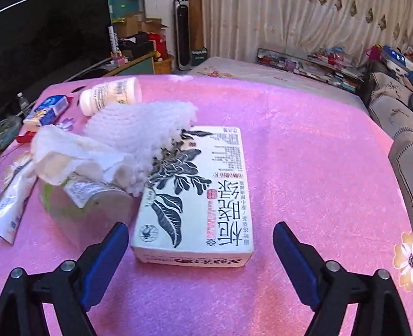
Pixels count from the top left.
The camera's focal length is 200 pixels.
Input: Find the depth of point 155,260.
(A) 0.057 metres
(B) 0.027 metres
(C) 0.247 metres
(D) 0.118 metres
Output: (D)
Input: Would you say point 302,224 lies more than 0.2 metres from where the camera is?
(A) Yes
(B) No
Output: (B)
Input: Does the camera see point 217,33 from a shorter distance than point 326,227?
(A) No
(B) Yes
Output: (A)
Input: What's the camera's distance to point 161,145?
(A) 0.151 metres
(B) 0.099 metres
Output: (A)
